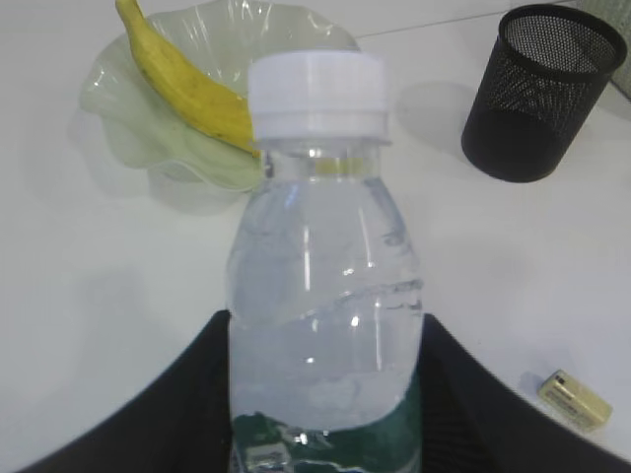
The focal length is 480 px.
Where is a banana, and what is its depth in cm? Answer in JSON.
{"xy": [204, 102], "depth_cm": 38.1}
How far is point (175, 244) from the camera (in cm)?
34.1
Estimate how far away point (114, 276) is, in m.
0.325
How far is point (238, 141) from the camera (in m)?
0.371
